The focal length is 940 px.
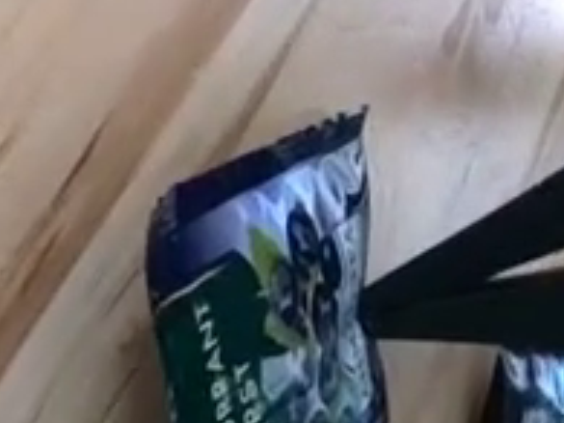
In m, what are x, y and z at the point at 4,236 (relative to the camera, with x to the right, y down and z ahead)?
(-0.033, 0.003, 0.109)

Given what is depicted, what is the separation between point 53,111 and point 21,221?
14mm

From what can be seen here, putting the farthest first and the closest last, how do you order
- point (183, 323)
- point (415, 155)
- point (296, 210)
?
point (415, 155)
point (296, 210)
point (183, 323)

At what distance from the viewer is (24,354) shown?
0.11 metres

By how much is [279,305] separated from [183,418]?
0.077ft

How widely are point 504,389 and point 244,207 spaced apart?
0.11 m

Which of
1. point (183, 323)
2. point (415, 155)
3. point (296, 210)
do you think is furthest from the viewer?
point (415, 155)

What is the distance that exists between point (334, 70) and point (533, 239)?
43mm

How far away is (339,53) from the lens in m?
0.17

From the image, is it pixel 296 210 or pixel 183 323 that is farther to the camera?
pixel 296 210

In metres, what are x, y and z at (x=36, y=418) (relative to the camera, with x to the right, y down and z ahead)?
(-0.031, 0.026, 0.113)

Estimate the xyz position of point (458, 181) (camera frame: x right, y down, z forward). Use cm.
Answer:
(3.6, -0.6, 20.7)

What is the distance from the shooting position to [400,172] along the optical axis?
18.5 cm

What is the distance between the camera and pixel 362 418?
16.0 cm

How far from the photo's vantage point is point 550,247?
6.01 inches

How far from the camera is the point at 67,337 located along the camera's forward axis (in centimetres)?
11.7

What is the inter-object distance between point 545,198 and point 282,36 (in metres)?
0.05

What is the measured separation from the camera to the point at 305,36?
0.521 ft

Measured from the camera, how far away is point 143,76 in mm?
128

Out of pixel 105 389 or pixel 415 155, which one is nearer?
pixel 105 389

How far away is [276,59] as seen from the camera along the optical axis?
0.15m
